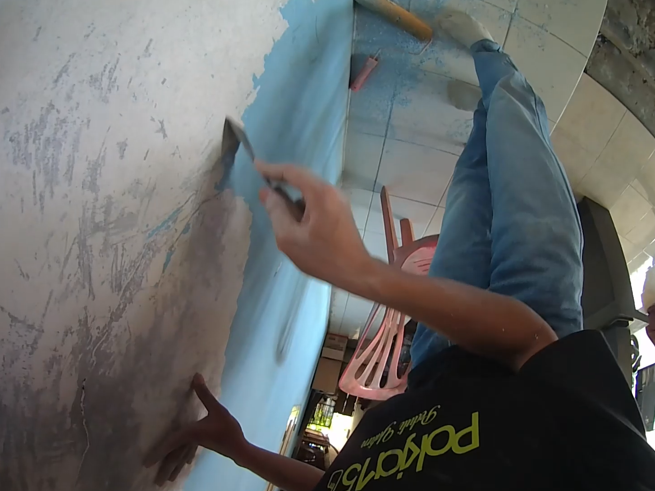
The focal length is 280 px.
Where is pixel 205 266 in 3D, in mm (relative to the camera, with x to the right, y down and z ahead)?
(-138, 22, 292)

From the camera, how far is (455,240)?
0.49 metres

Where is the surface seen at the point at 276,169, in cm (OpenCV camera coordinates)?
(-4.6, -6.9, 24.3)

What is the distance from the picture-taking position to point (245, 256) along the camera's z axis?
0.40 metres

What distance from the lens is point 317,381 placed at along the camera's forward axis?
316.9 centimetres

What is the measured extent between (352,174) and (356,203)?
18.2cm

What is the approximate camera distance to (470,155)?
2.053 ft

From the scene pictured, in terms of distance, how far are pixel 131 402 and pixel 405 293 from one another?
0.28m

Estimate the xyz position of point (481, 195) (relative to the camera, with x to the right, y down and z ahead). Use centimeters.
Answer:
(32.1, -10.8, 50.9)

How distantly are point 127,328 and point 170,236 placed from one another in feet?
0.30

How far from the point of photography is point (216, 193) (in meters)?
0.28

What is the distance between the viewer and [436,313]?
0.23 m

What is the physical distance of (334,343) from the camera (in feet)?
10.78

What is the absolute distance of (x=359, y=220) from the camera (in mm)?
1441

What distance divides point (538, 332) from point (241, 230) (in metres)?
0.38

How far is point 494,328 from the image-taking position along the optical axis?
0.723 feet
